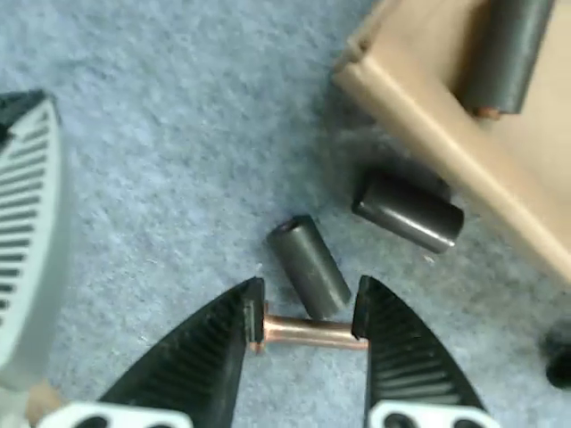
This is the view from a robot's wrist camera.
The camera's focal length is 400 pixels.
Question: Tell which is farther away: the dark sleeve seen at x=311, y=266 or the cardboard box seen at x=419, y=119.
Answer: dark sleeve

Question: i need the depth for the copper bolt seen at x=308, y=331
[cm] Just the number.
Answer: 15.1

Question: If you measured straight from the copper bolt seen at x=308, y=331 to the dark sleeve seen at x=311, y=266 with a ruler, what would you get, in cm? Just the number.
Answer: 2.9

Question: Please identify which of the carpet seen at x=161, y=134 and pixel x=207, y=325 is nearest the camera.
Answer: pixel x=207, y=325

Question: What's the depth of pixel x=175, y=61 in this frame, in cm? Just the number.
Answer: 13.3

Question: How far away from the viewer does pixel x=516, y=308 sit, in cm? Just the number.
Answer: 15.4

